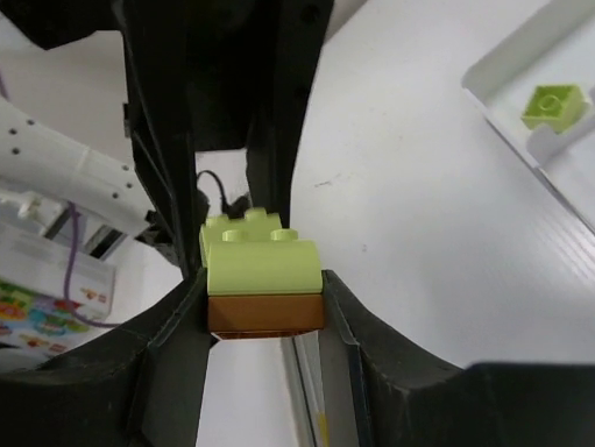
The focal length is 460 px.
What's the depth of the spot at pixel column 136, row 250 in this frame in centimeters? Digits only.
89.3
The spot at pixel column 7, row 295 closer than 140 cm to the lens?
Yes
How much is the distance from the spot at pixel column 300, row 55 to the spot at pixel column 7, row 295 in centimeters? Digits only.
78.9
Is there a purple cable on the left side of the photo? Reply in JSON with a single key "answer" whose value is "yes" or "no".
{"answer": "yes"}
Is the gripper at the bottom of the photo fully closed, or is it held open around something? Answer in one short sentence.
It is held partly open around something between its fingers.
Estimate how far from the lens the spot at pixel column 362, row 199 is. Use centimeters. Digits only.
50.0
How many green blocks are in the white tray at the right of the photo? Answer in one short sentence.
There is one green block in the white tray.
